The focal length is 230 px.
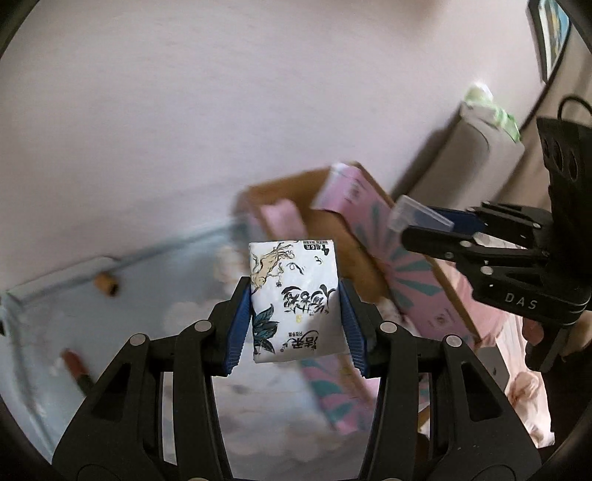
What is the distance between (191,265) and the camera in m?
0.268

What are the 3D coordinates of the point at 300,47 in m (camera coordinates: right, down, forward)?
(0.005, -0.184, 0.167)

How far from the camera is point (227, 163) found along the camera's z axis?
0.799ft

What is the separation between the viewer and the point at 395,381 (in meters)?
0.050

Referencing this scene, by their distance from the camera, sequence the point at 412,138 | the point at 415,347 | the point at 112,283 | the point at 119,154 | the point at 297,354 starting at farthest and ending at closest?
the point at 412,138 → the point at 112,283 → the point at 119,154 → the point at 297,354 → the point at 415,347

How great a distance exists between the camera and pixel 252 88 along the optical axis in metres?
0.182

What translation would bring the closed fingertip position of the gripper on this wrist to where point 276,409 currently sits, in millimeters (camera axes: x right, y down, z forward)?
(-20, 155, 64)

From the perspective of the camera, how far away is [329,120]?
0.259 m

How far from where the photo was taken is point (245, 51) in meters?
0.148

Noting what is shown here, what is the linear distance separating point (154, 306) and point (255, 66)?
280 millimetres

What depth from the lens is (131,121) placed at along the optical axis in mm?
146

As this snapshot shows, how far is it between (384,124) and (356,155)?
0.069 meters

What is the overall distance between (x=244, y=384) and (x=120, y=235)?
23.9cm

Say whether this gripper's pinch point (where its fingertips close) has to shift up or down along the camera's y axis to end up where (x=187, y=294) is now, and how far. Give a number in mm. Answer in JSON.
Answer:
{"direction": "down", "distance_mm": 37}

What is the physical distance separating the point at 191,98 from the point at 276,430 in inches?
13.46

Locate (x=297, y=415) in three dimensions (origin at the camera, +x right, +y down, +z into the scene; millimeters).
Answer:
(2, 199, 194)

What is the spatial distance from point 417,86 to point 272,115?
9.37 inches

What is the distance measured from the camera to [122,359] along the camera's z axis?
5.2 centimetres

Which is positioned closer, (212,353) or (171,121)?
(212,353)

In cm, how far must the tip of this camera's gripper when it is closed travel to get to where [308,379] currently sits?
15.7

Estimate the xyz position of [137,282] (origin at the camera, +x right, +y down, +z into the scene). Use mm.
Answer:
(-198, 60, 232)

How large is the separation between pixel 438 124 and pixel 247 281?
46.2 cm

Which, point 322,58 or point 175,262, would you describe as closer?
point 322,58

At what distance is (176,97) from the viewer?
15.3 cm

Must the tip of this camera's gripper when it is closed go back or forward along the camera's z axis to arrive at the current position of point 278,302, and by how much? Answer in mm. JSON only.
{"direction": "back", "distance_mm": 27}

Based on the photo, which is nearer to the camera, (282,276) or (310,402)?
(282,276)

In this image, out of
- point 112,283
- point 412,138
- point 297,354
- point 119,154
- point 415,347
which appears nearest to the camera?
point 415,347
